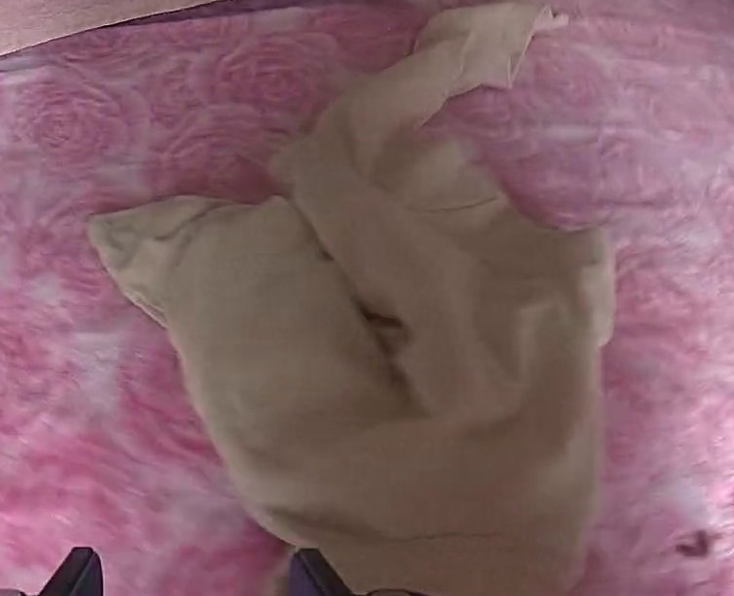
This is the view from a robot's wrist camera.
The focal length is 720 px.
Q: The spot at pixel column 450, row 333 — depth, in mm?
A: Looks like 508 mm.
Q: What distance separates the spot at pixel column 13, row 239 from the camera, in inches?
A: About 19.9 in from the camera.
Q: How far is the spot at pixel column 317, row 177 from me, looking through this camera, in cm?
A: 57.5 cm.
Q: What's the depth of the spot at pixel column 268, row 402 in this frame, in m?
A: Depth: 0.451 m.
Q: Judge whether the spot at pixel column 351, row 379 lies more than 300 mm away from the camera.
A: yes
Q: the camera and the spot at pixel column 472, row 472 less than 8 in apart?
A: no
